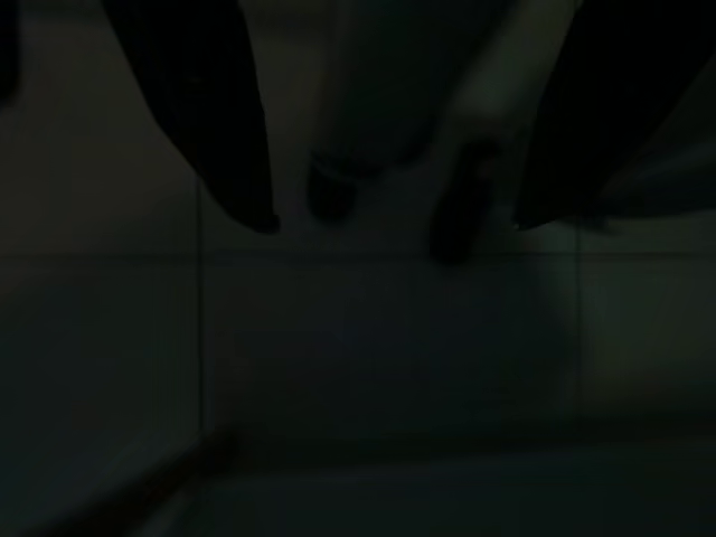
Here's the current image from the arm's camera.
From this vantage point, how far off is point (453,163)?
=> Its depth is about 24.2 inches.
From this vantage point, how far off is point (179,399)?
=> Its depth is about 22.8 inches.
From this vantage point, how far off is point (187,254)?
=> Its depth is about 22.7 inches.
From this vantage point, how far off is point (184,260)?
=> Its depth is about 22.6 inches.
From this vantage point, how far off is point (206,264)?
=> Its depth is about 23.1 inches.
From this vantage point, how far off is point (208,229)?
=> Its depth is about 22.9 inches.
